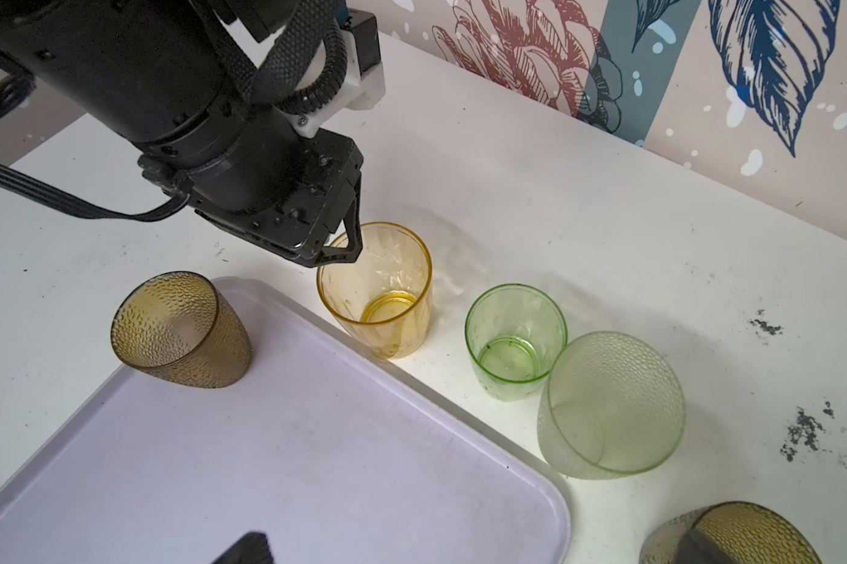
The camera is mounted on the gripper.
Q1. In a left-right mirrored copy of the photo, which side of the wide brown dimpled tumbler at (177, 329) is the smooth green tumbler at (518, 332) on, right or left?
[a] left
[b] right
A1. a

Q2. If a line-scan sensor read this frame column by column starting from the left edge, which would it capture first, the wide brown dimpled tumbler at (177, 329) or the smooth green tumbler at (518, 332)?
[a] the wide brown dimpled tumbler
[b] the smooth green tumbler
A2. a

